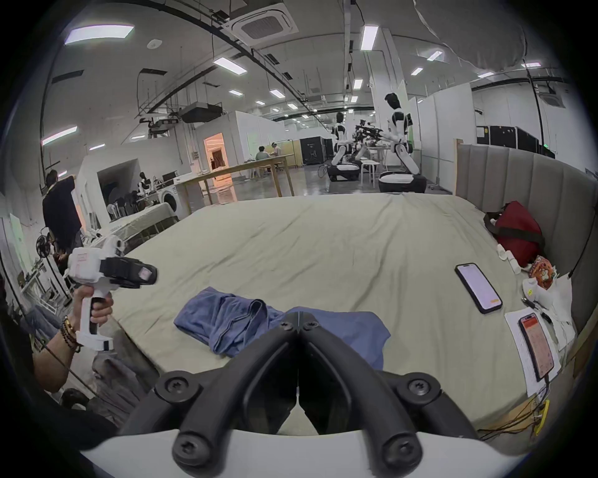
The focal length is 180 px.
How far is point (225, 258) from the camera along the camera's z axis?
0.559 m

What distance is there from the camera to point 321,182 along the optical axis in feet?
13.317

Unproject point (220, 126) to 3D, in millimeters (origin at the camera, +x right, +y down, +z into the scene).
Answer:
(-3311, -4785, 5997)

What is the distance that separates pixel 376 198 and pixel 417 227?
409 millimetres

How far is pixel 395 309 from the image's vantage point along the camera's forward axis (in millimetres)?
296

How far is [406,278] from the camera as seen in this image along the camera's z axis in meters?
0.361

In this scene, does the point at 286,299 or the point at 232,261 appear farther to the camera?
the point at 232,261

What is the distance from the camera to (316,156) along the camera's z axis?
767.8 cm

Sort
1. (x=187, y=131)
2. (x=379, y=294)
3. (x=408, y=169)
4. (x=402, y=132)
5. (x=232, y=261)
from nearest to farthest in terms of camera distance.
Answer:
(x=379, y=294) < (x=232, y=261) < (x=402, y=132) < (x=408, y=169) < (x=187, y=131)

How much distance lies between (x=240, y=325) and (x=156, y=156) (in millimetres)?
8416

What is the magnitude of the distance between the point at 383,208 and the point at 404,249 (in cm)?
37.9

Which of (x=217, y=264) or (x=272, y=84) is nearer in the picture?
(x=217, y=264)

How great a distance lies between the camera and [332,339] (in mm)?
78

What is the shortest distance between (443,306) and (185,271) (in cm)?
72.8

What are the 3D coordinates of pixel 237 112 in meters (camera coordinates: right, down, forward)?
(-2.513, -5.224, 5.748)

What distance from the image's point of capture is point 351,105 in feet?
21.500

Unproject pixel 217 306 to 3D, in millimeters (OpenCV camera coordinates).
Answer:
(-162, 134, 310)

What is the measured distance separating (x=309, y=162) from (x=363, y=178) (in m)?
4.731

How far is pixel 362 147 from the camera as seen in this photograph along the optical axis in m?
4.212

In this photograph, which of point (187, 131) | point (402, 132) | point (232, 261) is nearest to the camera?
point (232, 261)

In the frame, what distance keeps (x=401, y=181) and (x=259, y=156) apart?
5.473m

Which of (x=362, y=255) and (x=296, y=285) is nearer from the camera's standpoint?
(x=296, y=285)

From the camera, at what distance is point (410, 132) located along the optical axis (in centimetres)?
236.7
